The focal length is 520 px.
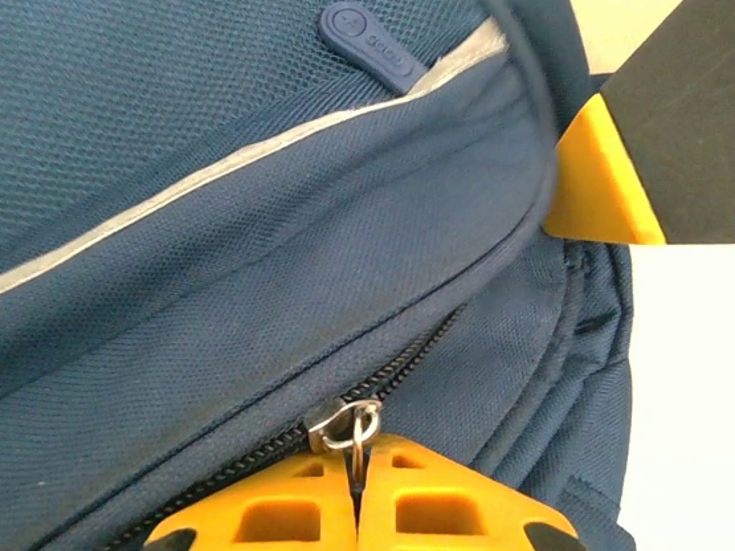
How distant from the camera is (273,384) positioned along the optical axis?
78mm

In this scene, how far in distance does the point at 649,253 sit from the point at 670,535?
9.9 cm

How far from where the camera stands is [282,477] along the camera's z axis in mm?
76

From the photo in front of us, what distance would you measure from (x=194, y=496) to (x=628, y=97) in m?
0.109

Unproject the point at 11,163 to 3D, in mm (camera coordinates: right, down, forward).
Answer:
(-54, -17, 76)

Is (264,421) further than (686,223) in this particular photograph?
No

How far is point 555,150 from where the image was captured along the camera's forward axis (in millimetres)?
123

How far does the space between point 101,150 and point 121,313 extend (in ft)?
0.085

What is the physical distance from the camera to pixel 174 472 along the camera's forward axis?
0.071 m

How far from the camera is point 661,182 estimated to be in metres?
0.107

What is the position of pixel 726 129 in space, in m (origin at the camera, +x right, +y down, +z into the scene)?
(0.064, -0.026, 0.094)

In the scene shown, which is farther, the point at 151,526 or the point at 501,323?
the point at 501,323

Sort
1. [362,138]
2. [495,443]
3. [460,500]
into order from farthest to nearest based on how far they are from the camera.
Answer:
1. [495,443]
2. [362,138]
3. [460,500]

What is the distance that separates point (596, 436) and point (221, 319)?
0.105 metres

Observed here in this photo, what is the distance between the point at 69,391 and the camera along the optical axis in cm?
7.7

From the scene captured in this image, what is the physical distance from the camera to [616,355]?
0.143 meters

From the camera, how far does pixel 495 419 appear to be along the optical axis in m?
0.116

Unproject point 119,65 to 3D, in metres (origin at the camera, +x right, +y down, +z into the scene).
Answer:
(-0.040, -0.034, 0.082)

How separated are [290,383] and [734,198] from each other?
0.288ft

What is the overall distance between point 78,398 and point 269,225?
40 mm

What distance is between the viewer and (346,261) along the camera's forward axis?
3.53 inches

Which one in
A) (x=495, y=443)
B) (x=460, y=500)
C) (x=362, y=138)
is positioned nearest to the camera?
(x=460, y=500)
